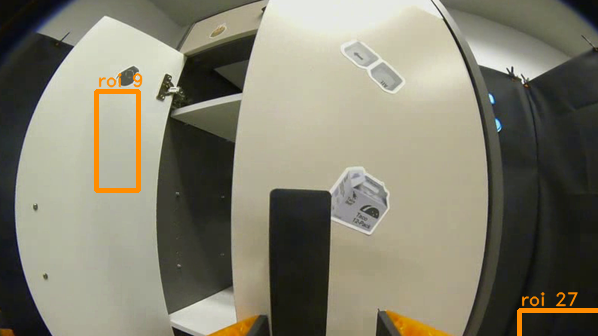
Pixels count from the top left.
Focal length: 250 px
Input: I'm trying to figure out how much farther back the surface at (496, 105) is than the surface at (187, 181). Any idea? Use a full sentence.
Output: The camera's distance to the surface at (496, 105) is greater than its distance to the surface at (187, 181) by 11.3 in.
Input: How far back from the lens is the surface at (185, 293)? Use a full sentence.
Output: In camera coordinates, the surface at (185, 293) has a depth of 15.9 in.
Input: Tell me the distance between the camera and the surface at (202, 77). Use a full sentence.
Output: The camera is separated from the surface at (202, 77) by 19.5 in.
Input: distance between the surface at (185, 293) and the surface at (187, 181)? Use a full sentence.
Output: A straight line from the surface at (185, 293) to the surface at (187, 181) would be 10.6 in long.
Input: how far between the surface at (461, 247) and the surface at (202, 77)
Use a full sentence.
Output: The real-world distance between the surface at (461, 247) and the surface at (202, 77) is approximately 23.3 in.
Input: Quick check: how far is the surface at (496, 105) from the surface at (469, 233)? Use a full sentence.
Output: The surface at (496, 105) and the surface at (469, 233) sit about 37.8 in from each other.
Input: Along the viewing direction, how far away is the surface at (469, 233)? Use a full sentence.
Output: The surface at (469, 233) appears at a camera distance of 7.7 in.
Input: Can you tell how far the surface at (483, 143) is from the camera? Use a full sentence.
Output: The range from the camera to the surface at (483, 143) is 8.4 in.
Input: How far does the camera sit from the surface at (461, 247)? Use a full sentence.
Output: The surface at (461, 247) sits 7.6 in from the camera.
